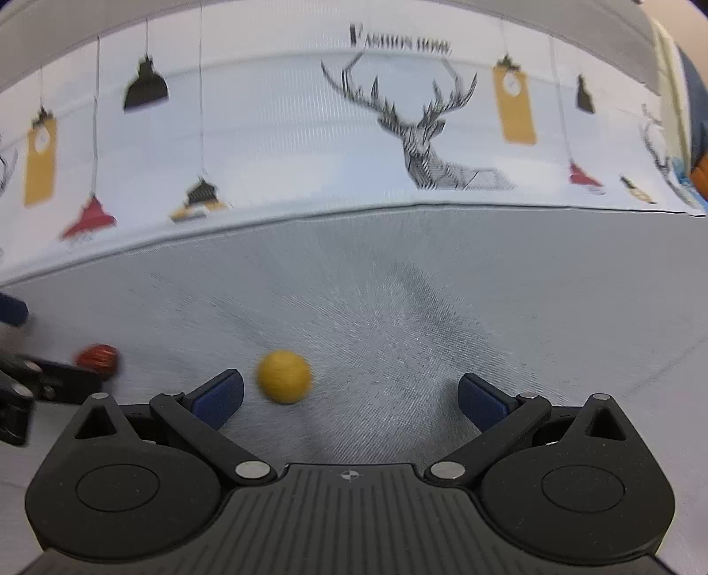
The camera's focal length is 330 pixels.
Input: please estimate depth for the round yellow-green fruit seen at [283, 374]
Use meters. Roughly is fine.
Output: 0.15 meters.
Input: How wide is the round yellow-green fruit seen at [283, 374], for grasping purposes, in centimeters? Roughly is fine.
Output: 3 centimeters.
